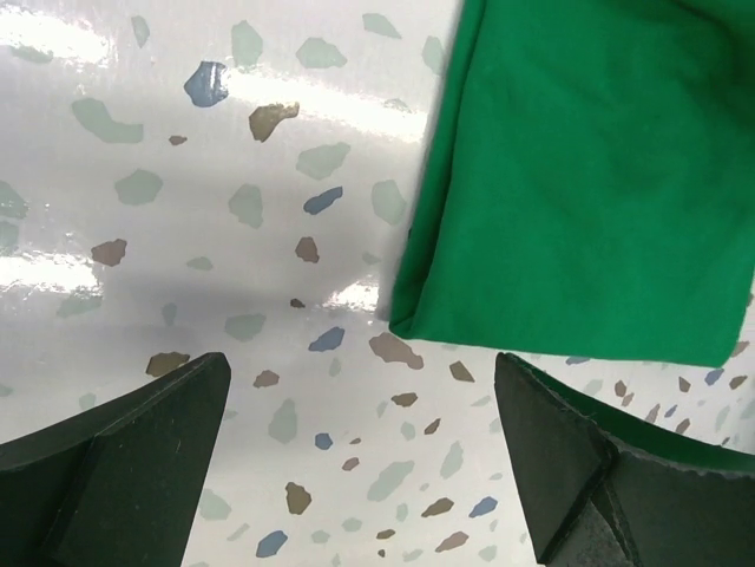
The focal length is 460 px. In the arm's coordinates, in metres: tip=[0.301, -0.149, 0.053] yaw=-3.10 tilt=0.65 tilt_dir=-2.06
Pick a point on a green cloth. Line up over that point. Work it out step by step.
Green cloth: pixel (583, 227)
Going straight down, the gripper lands at: (324, 317)
Gap right in the image ≈ 0.129 m
Gap up in the image ≈ 0.031 m
Image right, in the arm's axes = (cos(yaw), sin(yaw)) = (cos(-3.10), sin(-3.10)) = (-0.999, -0.042)
Image up, in the arm's axes = (-sin(yaw), cos(yaw)) = (0.042, -0.999)
Move = gap right · image right + gap up · image up = 0.129 · (-0.999, -0.042) + 0.031 · (0.042, -0.999) = (-0.128, -0.036) m
New position = tip + move = (0.301, -0.149) + (-0.128, -0.036) = (0.173, -0.185) m
Length of the move = √((-0.128)² + (-0.036)²) = 0.133 m
Already lined up (within 0.02 m)? 0.133 ≥ 0.02, so no
